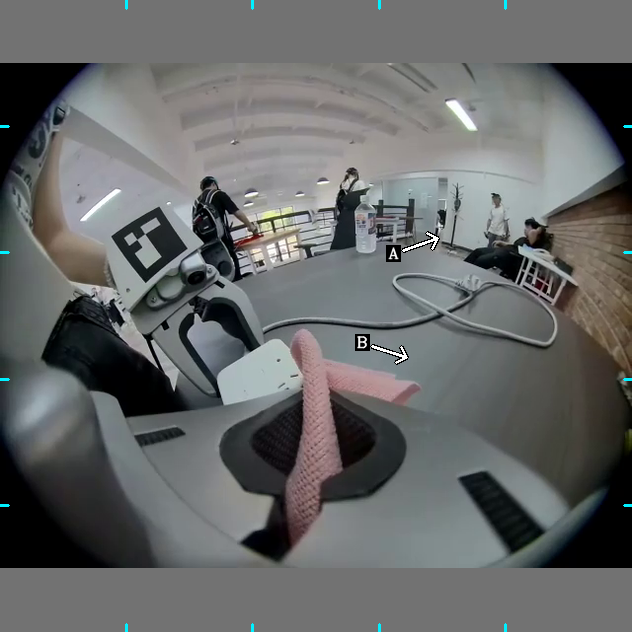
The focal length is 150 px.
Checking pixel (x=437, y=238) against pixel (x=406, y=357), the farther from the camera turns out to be pixel (x=437, y=238).
